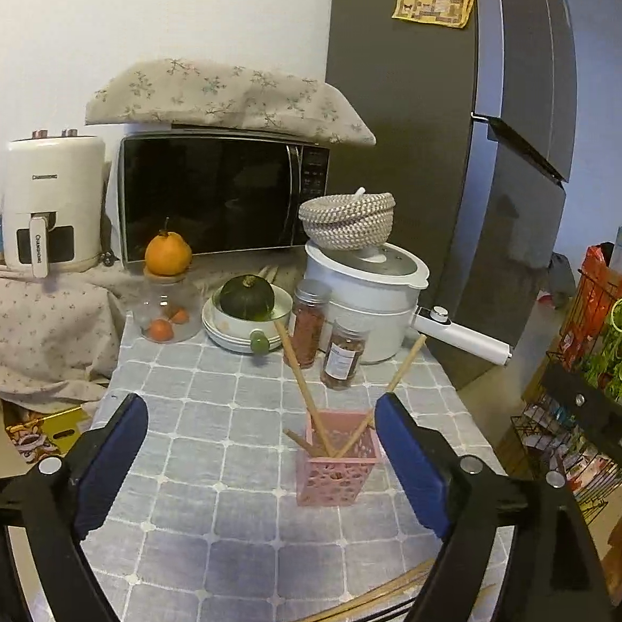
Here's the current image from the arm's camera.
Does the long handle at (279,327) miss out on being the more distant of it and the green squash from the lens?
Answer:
yes
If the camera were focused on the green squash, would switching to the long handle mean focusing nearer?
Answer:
yes
